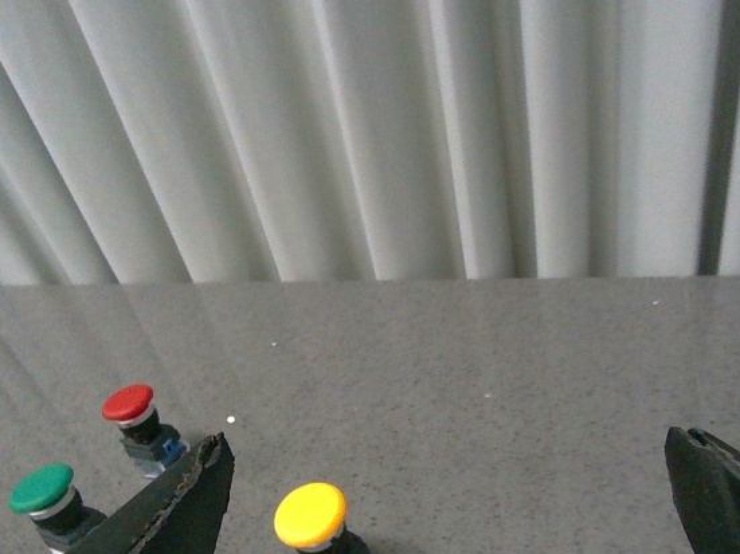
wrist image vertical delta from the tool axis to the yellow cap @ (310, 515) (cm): 14.9 down
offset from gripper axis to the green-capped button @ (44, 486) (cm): 22.6 left, 18.5 down
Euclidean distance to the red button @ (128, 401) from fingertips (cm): 36.8
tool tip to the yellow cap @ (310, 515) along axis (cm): 11.2
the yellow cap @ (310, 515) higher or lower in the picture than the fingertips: lower
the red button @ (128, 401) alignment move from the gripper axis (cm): 20.6 left, 18.1 down
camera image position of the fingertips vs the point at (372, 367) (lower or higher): lower
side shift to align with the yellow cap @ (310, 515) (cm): 4.7 left
